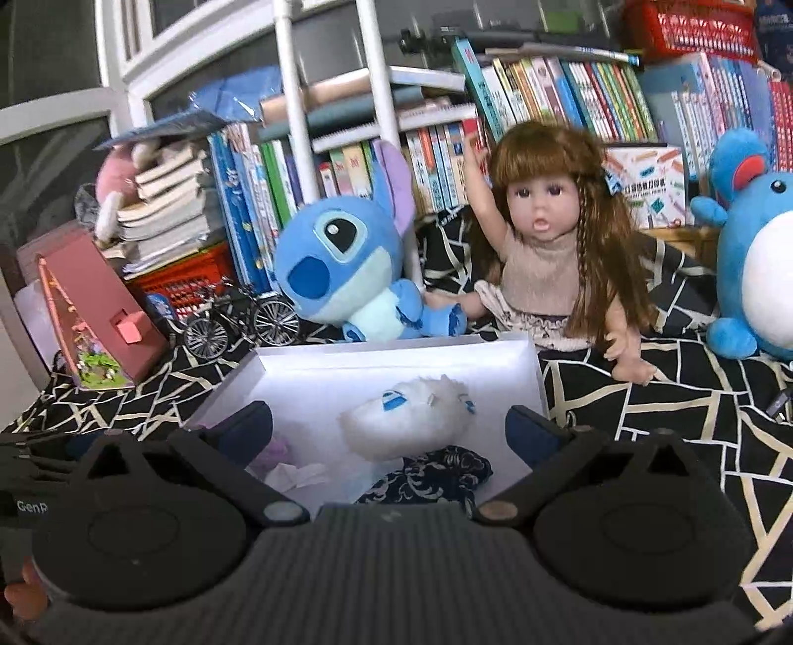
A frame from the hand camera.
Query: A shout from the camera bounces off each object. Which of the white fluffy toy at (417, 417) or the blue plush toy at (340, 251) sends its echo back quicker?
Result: the white fluffy toy
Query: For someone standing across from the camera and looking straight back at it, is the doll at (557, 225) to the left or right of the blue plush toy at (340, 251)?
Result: left
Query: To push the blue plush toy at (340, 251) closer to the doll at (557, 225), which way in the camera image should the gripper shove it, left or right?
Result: right
